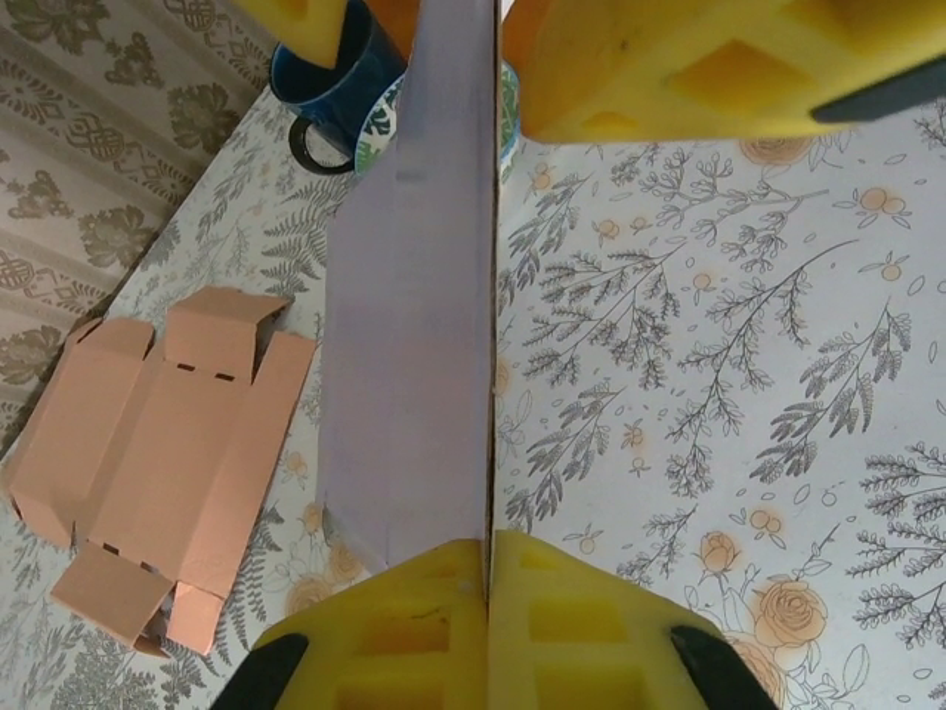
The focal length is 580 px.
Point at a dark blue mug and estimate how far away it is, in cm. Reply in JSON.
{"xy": [330, 99], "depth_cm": 38.2}
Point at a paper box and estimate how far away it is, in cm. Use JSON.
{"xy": [142, 462], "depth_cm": 44.1}
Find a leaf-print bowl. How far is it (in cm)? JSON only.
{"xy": [379, 129], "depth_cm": 40.2}
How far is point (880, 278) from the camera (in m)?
0.288
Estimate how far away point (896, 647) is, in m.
0.245
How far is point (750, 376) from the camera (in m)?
0.301
